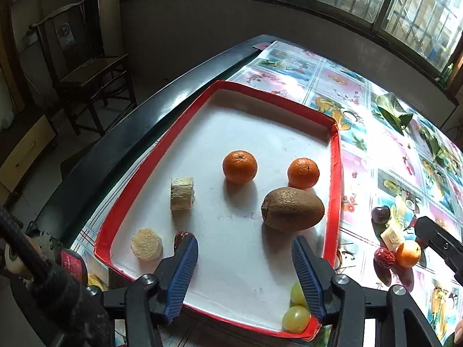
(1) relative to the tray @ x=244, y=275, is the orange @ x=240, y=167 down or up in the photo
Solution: up
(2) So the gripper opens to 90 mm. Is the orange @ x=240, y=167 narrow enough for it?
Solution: yes
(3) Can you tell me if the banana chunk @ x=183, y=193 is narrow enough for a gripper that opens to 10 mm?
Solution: no
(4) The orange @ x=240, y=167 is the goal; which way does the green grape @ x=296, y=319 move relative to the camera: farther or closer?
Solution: farther
